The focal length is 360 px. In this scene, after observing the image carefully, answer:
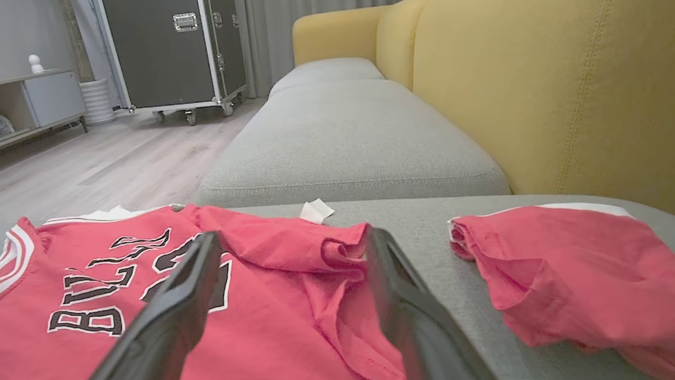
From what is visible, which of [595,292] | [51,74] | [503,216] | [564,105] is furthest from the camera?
[51,74]

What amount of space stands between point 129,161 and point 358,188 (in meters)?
1.78

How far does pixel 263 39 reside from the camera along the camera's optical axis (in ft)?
11.35

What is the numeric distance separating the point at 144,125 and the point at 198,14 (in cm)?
100.8

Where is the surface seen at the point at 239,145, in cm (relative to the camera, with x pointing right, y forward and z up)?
(-21.4, 77.2, 9.8)

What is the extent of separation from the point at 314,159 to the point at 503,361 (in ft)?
1.59

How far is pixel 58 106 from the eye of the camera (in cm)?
236.0

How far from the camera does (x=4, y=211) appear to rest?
1360mm

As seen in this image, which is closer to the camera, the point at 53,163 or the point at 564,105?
the point at 564,105

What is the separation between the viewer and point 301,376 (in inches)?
7.56

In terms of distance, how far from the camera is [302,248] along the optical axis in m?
0.27

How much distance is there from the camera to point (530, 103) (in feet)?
2.06

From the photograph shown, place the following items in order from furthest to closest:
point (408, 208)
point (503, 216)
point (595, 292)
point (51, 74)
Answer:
1. point (51, 74)
2. point (408, 208)
3. point (503, 216)
4. point (595, 292)

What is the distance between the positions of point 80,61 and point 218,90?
1392mm

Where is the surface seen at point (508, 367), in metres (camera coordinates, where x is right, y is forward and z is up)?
(0.099, 0.216, -0.104)

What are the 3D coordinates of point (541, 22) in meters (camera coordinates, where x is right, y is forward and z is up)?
(0.307, 0.597, 0.253)

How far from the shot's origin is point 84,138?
8.188 ft

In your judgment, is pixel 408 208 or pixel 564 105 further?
pixel 564 105

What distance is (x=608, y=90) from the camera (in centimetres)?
52.0

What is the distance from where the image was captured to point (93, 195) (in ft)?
4.86

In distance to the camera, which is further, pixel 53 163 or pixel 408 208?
pixel 53 163

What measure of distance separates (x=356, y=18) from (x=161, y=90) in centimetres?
148.3
